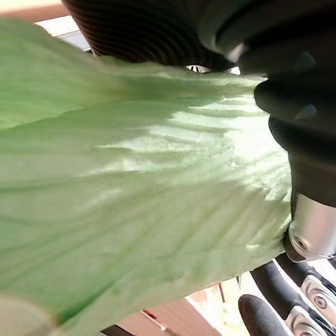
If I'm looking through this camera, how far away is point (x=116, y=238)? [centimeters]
8.9cm
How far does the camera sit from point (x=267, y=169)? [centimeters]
12.3cm
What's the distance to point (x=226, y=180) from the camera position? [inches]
4.6in
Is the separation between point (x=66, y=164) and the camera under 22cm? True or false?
True
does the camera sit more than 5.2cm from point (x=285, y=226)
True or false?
True
